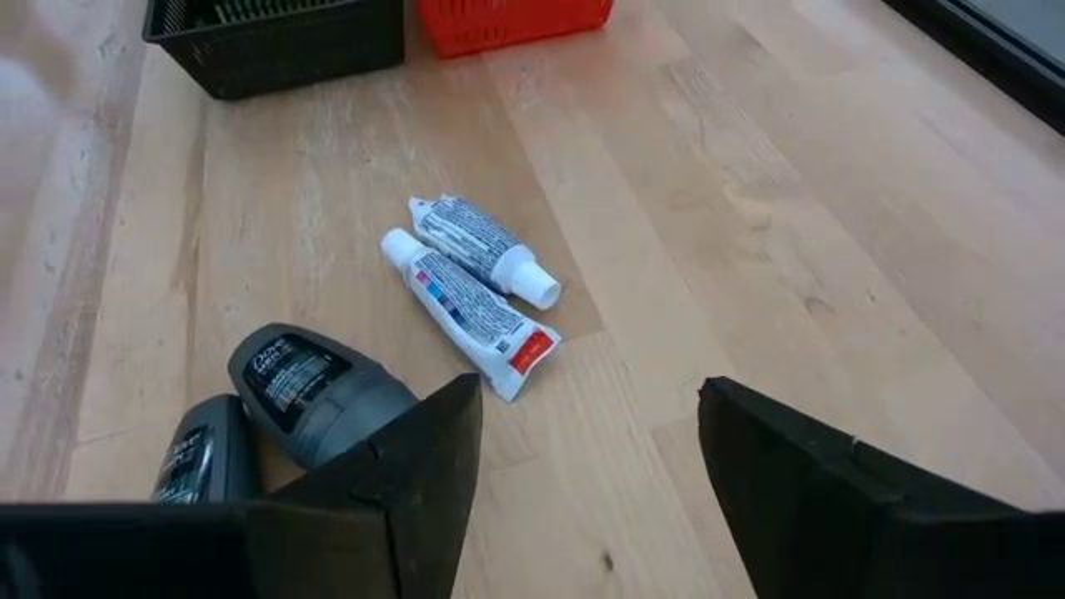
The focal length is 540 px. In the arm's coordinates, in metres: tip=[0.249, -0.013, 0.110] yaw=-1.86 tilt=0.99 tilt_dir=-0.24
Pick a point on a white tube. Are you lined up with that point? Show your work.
White tube: pixel (496, 335)
Going straight down, the gripper lands at: (587, 533)
Error right in the image ≈ -0.035 m
Error up in the image ≈ 0.076 m
Image right, in the arm's axes = (cos(yaw), sin(yaw)) = (cos(-1.86), sin(-1.86)) = (-0.285, -0.958)
Image up, in the arm's axes = (-sin(yaw), cos(yaw)) = (0.958, -0.285)
Move = error right × image right + error up × image up = -0.035 × (-0.285, -0.958) + 0.076 × (0.958, -0.285) = (0.083, 0.012) m
Target = tip + move = (0.249, -0.013) + (0.083, 0.012) = (0.332, -0.001) m
Distance to move = √(0.083² + 0.012²) = 0.084 m
Lined up (within 0.02 m)? 0.084 ≥ 0.02, so no
